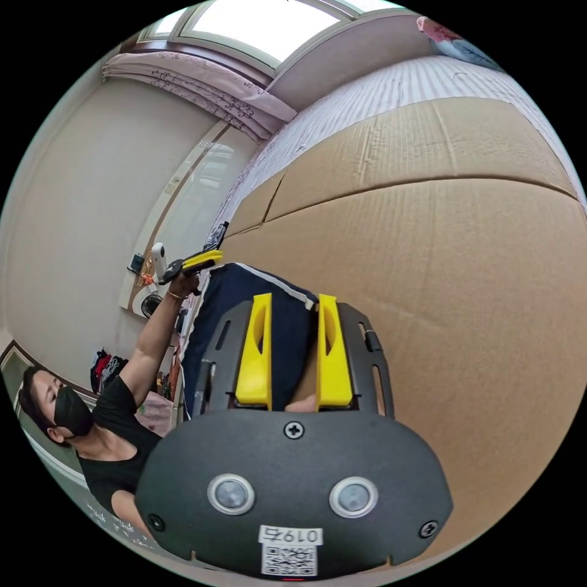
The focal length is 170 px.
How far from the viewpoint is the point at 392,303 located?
0.582ft

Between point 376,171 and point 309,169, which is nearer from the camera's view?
point 376,171

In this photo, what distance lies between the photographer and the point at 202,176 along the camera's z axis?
4.833 ft

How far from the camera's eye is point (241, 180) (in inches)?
57.71

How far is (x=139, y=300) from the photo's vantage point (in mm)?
1333

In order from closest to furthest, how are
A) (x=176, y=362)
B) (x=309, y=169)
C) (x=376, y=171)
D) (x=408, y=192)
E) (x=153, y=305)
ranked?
(x=408, y=192)
(x=376, y=171)
(x=309, y=169)
(x=153, y=305)
(x=176, y=362)

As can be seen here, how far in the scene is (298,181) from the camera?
0.472 metres

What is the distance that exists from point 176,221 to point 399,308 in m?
2.012

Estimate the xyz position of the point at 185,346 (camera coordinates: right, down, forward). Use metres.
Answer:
(-0.612, 0.268, 0.838)

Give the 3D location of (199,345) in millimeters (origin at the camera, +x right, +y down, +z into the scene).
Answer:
(-393, 193, 640)

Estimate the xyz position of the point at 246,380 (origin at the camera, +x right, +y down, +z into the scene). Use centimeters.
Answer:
(-2.0, 3.4, 6.5)

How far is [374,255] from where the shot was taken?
0.212 m

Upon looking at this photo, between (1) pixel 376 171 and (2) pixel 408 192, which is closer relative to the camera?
(2) pixel 408 192

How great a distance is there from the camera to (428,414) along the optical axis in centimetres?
10.9

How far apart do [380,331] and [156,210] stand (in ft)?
6.997

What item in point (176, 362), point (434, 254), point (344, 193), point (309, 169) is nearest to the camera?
point (434, 254)

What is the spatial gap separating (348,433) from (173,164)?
2417 mm

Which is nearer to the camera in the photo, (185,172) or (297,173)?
(297,173)

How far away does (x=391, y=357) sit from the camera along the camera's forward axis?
15.9cm

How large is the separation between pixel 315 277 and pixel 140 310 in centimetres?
195.6

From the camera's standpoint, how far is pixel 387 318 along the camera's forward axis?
0.176 m

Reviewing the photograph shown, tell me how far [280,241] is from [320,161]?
0.284m
